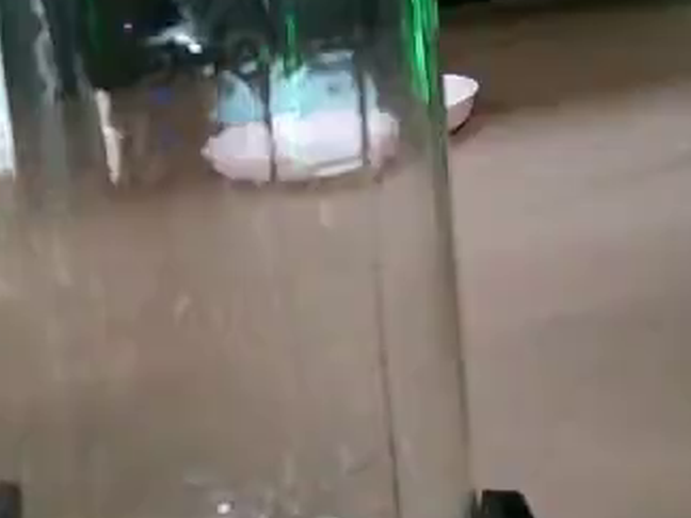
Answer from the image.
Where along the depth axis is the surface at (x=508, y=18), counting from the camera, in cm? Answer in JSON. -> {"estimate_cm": 104.1}
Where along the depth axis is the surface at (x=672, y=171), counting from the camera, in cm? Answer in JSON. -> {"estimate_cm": 39.7}
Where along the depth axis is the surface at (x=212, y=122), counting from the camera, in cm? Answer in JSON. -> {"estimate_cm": 12.0}
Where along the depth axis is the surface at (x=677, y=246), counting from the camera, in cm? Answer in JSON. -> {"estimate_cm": 31.5}
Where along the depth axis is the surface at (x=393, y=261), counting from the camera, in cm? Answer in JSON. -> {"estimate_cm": 13.9}
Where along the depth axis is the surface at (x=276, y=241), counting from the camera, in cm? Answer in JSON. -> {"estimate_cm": 13.0}
